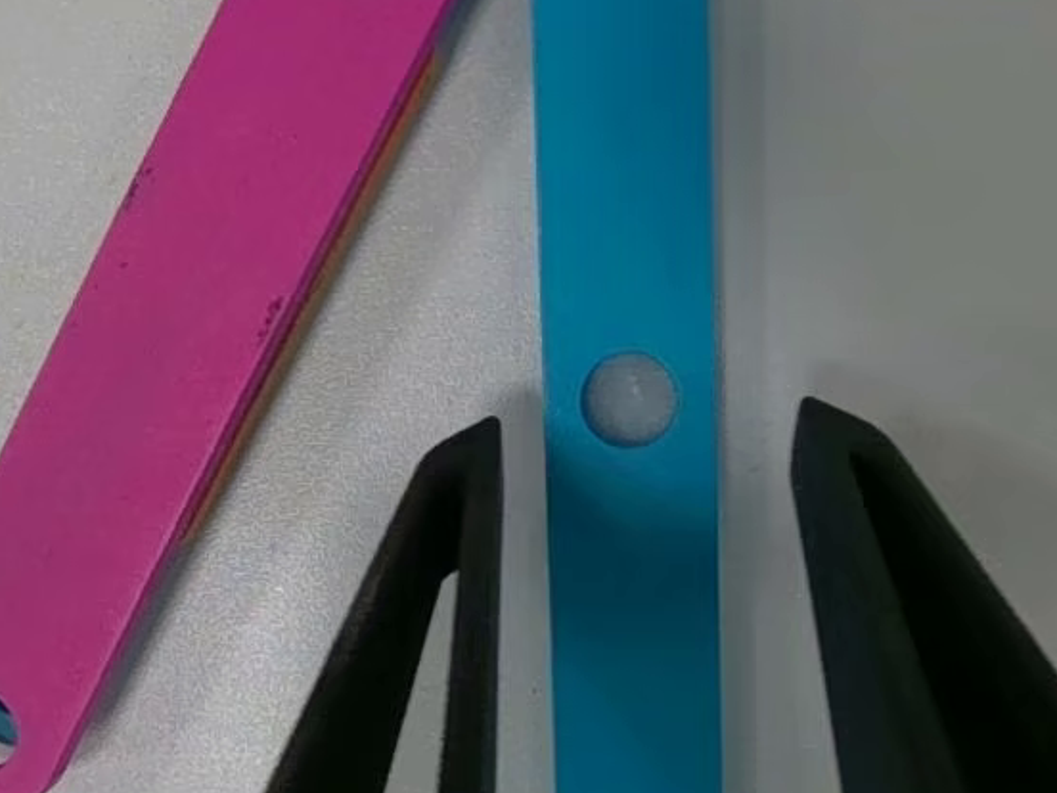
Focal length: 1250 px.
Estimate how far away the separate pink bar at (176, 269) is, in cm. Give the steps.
Physical span: about 2.0 cm
Edges: (106, 233), (292, 328)
Span in pixels = sqrt((292 - 106)^2 + (328 - 233)^2) = 209 px
Distance from the camera = focal length * physical span / span in pixels = 1250 * 2.0 / 209 = 12.0 cm
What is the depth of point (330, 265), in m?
0.135
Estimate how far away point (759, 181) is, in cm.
13.5
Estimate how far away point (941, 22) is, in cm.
13.4
